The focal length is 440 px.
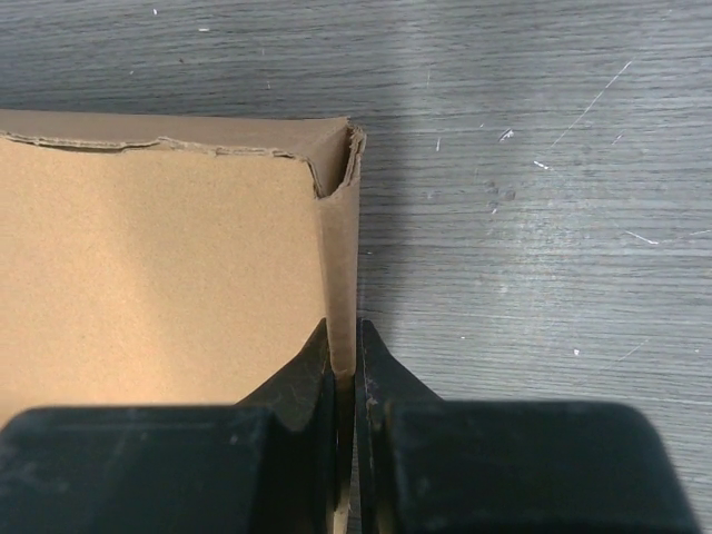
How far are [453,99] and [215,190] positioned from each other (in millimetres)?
94

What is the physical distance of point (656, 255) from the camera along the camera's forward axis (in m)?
0.17

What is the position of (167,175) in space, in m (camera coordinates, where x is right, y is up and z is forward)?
(-0.062, 0.033, 0.147)

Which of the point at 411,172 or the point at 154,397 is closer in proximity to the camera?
the point at 411,172

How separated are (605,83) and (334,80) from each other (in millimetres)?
98

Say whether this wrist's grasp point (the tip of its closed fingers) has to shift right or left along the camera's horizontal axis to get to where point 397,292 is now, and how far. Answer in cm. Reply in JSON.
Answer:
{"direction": "right", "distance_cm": 2.3}

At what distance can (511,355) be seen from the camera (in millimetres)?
192

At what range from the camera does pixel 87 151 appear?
0.15 meters

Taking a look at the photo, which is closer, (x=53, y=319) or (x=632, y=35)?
(x=632, y=35)

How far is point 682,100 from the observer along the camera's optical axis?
5.92 inches

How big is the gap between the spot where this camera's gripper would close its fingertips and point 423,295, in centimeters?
5.4

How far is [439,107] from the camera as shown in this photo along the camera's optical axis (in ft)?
0.54

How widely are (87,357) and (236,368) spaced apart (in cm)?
7.4

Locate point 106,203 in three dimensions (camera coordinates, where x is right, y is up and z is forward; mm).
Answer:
(-88, 25, 156)

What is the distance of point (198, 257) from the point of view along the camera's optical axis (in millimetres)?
158

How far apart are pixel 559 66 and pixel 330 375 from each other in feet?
0.44

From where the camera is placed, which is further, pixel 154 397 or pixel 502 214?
pixel 154 397

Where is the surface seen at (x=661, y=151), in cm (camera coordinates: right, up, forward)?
(11.3, 4.4, 15.6)

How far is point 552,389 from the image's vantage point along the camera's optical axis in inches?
7.62

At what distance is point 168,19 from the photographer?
0.17 m

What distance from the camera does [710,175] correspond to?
15.6 cm

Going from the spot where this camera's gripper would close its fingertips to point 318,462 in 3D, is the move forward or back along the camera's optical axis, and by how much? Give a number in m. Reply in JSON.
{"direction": "back", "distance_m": 0.077}

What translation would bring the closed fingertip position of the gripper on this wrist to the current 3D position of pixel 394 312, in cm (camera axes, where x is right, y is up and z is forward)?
(2.2, 0.0, 4.6)

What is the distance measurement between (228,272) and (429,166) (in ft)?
0.29

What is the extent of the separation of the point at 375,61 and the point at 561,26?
6.6 cm
